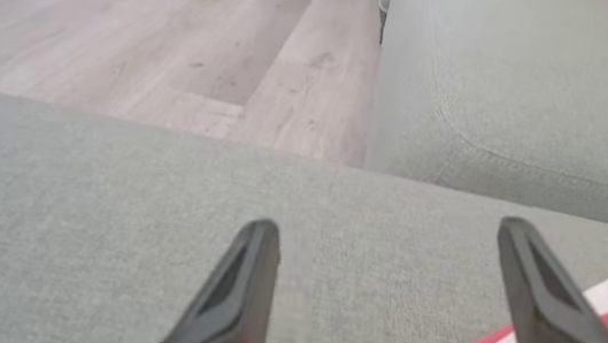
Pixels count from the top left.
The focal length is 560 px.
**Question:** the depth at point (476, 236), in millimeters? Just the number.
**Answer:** 289

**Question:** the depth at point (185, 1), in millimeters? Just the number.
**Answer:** 1692

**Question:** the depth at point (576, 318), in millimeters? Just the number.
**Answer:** 75

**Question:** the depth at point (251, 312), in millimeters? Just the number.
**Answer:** 87

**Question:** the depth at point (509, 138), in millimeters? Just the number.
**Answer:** 499

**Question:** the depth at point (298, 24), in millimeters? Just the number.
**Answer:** 1717

